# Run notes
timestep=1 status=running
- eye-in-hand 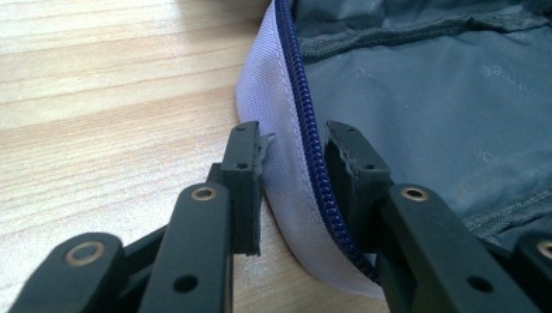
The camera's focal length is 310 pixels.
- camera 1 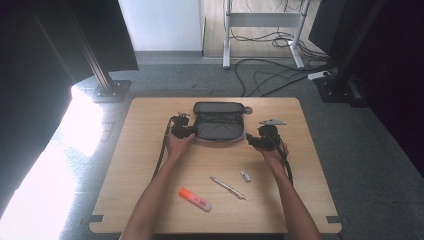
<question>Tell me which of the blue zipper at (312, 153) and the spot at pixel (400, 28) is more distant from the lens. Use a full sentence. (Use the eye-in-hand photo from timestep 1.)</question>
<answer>Comparing the blue zipper at (312, 153) with the spot at pixel (400, 28), the object at greater depth is the spot at pixel (400, 28).</answer>
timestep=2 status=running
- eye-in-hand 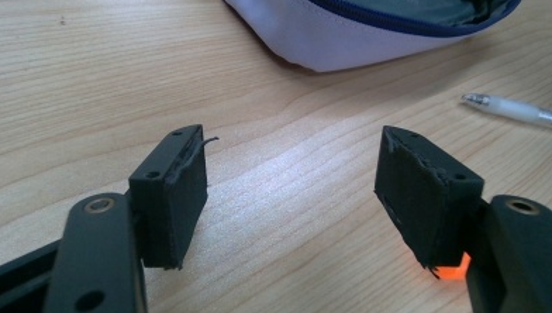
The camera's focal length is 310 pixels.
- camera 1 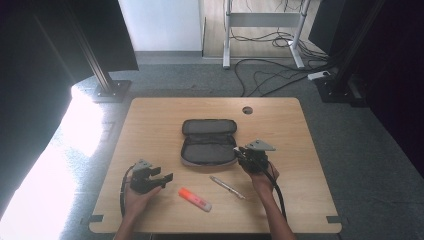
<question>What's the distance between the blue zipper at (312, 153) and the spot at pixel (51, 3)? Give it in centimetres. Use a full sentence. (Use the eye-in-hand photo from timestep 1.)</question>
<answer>Between the blue zipper at (312, 153) and the spot at pixel (51, 3), the distance is 12.8 cm.</answer>
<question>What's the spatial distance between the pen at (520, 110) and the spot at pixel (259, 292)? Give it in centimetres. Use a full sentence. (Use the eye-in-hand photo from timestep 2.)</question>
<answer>The real-world distance between the pen at (520, 110) and the spot at pixel (259, 292) is approximately 20.7 cm.</answer>
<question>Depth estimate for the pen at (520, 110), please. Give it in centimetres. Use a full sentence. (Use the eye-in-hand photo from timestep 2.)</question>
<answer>The camera sees the pen at (520, 110) at a depth of 20.2 cm.</answer>
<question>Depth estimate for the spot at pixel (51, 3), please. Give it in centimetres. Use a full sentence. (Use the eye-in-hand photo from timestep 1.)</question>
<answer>Measured from the camera, the spot at pixel (51, 3) is 12.4 cm away.</answer>
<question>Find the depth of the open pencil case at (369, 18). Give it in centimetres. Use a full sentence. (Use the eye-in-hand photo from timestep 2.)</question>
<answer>The open pencil case at (369, 18) sits 14.2 cm from the camera.</answer>
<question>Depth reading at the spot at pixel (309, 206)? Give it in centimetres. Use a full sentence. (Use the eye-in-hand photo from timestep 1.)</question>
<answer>The spot at pixel (309, 206) lies at roughly 8.0 cm from the camera.</answer>
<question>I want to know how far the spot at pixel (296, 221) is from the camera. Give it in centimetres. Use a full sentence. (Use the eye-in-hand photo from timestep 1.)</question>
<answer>In camera coordinates, the spot at pixel (296, 221) has a depth of 8.7 cm.</answer>
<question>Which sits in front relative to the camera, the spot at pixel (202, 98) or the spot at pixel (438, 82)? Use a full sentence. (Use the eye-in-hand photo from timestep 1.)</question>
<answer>Weighing the spot at pixel (202, 98) against the spot at pixel (438, 82) for camera distance, the nearer is the spot at pixel (202, 98).</answer>
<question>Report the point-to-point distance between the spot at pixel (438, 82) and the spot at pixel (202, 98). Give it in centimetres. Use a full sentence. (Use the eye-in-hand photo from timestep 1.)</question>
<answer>The segment joining the spot at pixel (438, 82) and the spot at pixel (202, 98) has a length of 10.9 cm.</answer>
